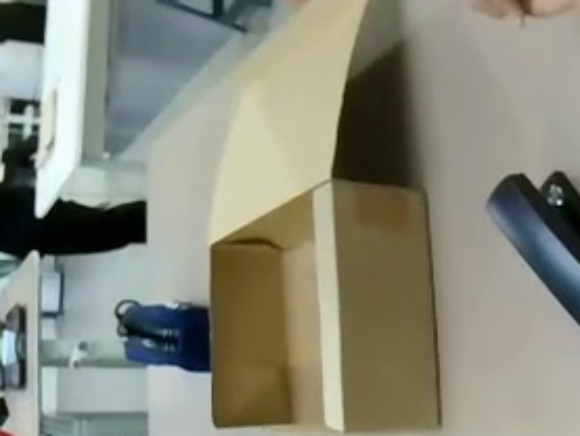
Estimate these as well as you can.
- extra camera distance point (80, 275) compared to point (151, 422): 424.4 cm
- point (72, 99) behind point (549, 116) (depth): 147.7 cm
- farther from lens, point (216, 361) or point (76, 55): Point (76, 55)
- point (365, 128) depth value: 67.0 cm
